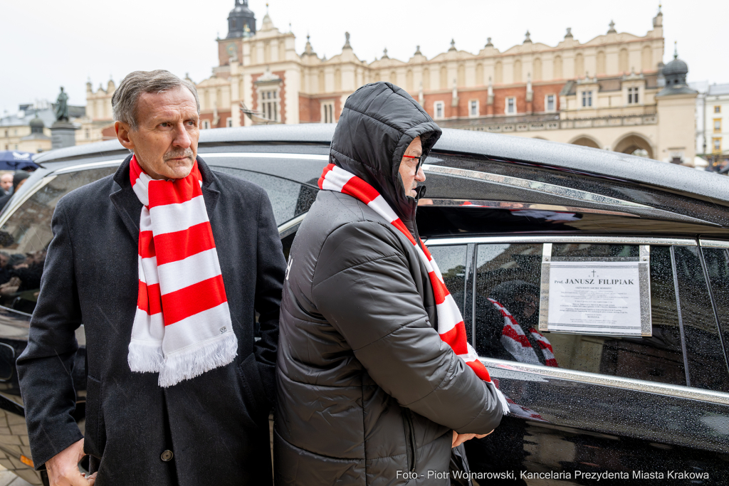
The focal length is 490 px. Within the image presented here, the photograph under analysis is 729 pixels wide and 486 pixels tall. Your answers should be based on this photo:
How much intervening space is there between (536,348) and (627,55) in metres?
47.7

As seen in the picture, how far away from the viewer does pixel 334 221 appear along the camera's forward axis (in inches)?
48.4

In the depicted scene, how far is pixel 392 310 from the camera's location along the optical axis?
3.83ft

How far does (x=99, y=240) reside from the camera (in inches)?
57.6

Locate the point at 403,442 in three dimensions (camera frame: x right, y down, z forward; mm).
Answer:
(98, 504, 1238)

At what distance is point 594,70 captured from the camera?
4169 cm

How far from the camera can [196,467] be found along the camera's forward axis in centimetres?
145

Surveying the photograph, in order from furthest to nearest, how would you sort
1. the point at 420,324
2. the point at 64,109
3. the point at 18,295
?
the point at 64,109 → the point at 18,295 → the point at 420,324

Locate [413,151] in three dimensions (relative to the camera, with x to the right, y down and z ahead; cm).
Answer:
(14, -26, 138)

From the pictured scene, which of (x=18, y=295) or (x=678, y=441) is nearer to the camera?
(x=678, y=441)

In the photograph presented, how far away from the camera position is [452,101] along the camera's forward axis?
149 feet

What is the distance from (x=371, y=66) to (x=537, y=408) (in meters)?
49.4

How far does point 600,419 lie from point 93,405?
1.44 metres

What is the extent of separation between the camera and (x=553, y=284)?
1.51 meters

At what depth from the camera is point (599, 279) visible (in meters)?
1.48

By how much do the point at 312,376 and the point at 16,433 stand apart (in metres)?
1.84

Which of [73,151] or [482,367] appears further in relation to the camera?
[73,151]

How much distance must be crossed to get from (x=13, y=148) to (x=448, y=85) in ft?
235

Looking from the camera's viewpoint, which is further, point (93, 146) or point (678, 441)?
point (93, 146)

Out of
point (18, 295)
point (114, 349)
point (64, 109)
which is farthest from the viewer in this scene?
point (64, 109)

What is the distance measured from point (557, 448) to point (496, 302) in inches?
17.7

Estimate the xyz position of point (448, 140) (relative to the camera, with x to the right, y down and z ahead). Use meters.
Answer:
(0.31, -0.38, 1.84)

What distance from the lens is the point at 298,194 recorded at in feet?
6.46
